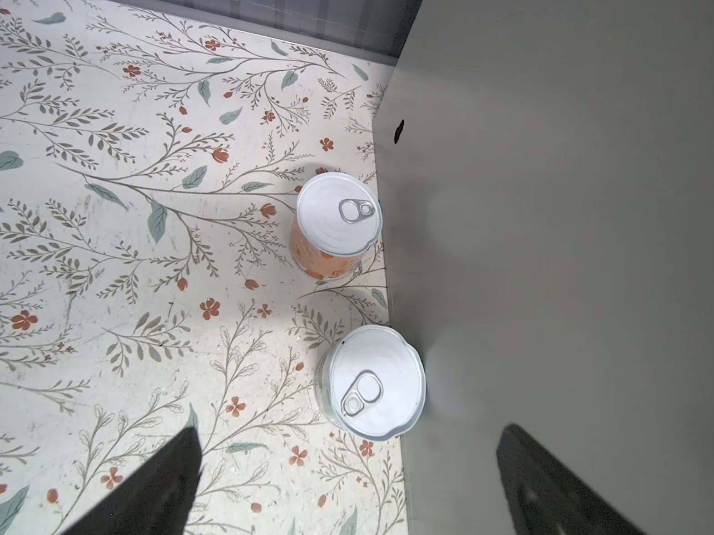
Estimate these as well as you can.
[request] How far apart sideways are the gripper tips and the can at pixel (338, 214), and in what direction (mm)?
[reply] Left 6 mm.
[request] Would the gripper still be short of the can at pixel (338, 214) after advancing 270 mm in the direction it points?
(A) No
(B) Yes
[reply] A
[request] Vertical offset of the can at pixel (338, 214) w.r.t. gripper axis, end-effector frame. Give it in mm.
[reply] Up 10 mm.
